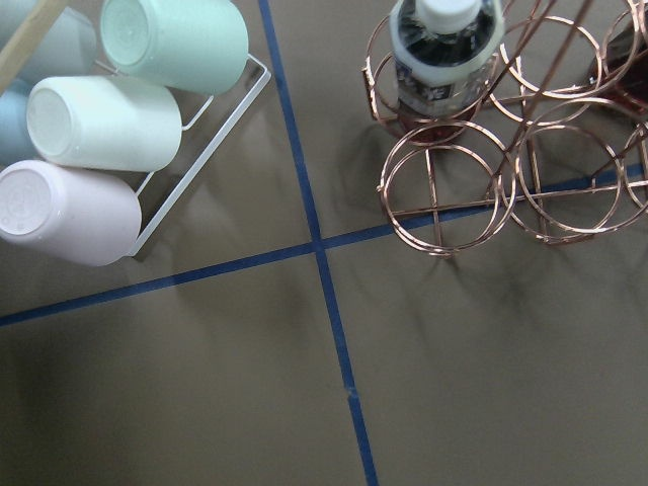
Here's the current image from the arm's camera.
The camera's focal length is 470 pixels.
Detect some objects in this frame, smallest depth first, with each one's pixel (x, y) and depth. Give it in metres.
1. clear plastic bottle: [443, 51]; 0.249 m
2. white cup rack: [33, 28]; 0.302 m
3. pastel plastic cup: [108, 123]; 0.315 m
4. pastel plastic cup: [84, 217]; 0.318 m
5. pastel plastic cup: [195, 46]; 0.319 m
6. pastel plastic cup: [69, 48]; 0.373 m
7. pastel plastic cup: [16, 145]; 0.385 m
8. copper wire bottle rack: [554, 146]; 0.405 m

